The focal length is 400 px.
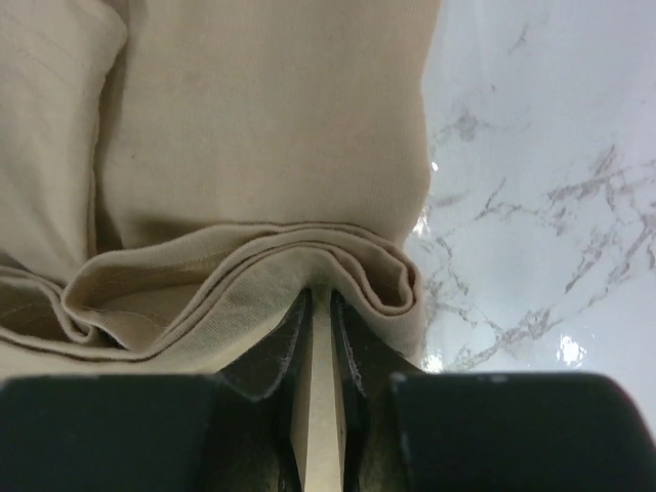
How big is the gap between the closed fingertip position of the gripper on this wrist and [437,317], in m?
0.05

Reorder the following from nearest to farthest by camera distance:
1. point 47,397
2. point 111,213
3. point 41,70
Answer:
point 47,397, point 41,70, point 111,213

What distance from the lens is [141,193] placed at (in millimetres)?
134

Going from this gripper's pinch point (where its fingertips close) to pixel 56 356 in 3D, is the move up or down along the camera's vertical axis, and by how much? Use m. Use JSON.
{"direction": "down", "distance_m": 0.019}

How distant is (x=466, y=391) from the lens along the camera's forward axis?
3.5cm

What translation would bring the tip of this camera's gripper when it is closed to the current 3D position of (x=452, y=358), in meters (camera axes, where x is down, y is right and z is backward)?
(0.025, 0.054, -0.016)

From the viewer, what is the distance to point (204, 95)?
0.12 metres

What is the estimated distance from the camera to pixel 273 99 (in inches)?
4.95

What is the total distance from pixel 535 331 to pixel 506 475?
0.15m

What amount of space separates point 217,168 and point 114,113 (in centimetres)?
3.6

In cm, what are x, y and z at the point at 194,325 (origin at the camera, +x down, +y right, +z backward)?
(2.7, -4.6, -14.0)

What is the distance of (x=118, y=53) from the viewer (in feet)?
0.39

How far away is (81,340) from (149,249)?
4.6 centimetres

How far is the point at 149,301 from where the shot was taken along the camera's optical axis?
0.486 ft

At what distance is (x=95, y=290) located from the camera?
142 mm

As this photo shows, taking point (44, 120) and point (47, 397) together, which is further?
point (44, 120)

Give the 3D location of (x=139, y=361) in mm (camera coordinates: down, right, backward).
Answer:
(41, -67, -143)

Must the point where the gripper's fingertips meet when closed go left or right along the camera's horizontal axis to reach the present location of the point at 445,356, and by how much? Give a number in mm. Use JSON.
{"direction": "right", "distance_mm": 51}

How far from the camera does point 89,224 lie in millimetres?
138

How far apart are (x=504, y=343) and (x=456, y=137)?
0.09 meters

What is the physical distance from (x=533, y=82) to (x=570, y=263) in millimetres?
67

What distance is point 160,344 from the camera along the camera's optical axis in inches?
5.52

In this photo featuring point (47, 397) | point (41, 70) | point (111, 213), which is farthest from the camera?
point (111, 213)

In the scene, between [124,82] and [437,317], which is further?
[437,317]

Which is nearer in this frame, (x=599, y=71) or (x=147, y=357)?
(x=599, y=71)

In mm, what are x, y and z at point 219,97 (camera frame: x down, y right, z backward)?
(-47, -33, -124)

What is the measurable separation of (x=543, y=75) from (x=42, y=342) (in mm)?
192
